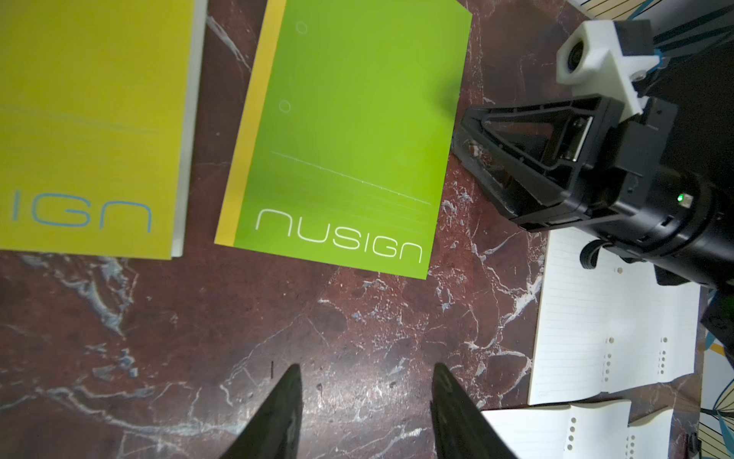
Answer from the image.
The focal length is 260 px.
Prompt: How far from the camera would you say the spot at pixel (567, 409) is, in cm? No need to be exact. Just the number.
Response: 30

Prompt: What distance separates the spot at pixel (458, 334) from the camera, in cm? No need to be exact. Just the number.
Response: 23

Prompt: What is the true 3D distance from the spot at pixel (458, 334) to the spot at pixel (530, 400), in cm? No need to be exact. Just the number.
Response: 13

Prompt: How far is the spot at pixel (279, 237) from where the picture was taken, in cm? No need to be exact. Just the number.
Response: 16

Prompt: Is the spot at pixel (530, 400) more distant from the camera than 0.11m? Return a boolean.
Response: true

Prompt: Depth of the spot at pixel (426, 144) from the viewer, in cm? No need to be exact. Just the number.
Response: 20

